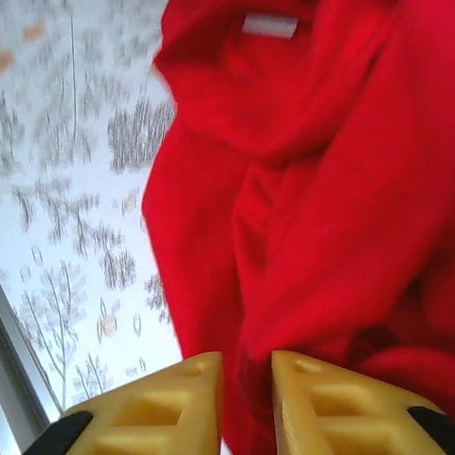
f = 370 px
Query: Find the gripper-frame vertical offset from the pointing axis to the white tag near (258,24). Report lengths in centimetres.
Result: up: 8.5 centimetres
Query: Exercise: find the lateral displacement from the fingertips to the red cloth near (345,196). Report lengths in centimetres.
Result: right: 2.7 centimetres
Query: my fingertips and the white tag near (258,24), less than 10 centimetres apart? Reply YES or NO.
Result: NO
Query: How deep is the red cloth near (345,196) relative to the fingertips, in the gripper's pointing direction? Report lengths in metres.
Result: approx. 0.026 metres
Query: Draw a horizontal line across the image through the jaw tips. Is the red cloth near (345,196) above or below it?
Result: above
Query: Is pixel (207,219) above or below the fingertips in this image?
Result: above
